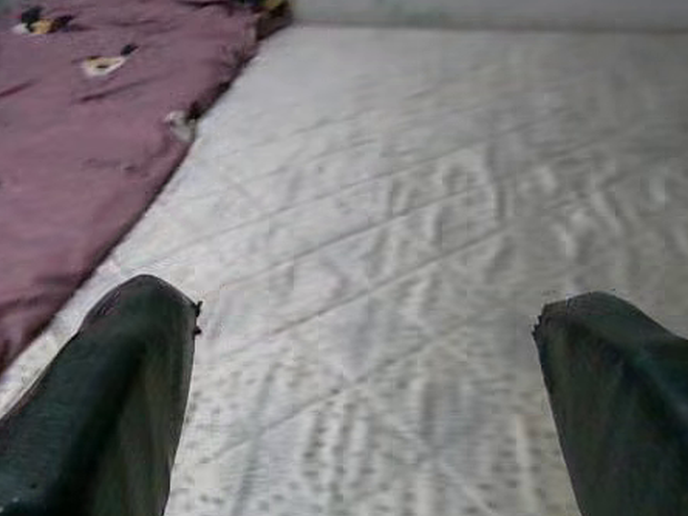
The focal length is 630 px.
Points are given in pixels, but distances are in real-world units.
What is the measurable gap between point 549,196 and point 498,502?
1.522ft

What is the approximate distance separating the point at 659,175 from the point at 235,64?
2.466ft

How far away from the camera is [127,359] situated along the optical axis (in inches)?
2.79

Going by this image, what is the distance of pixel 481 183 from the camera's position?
2.790ft

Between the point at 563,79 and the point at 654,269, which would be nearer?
the point at 654,269

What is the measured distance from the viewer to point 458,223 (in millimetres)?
774

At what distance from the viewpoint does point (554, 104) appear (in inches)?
41.69

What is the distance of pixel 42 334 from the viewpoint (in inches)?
24.51

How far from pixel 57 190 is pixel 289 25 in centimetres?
80.5

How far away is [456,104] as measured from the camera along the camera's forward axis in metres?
1.067

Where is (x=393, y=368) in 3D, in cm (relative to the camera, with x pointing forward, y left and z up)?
(57.6, -4.5, -10.2)

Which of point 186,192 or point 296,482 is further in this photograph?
point 186,192

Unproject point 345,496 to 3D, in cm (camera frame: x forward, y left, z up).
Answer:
(46.8, -0.1, -18.0)

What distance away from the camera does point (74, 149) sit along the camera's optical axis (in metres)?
0.903

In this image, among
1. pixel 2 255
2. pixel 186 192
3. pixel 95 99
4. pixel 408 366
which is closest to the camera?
pixel 408 366

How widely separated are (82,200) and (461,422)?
548mm

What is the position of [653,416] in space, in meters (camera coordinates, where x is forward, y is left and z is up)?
(0.070, -0.034, -0.017)

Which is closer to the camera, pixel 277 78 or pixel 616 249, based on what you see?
pixel 616 249

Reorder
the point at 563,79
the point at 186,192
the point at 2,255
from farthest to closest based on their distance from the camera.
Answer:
the point at 563,79 → the point at 186,192 → the point at 2,255

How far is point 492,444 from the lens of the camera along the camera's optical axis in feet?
1.666

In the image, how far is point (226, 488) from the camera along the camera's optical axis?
47.3 centimetres

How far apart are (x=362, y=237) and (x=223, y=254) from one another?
0.540ft

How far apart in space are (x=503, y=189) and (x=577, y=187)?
0.319ft
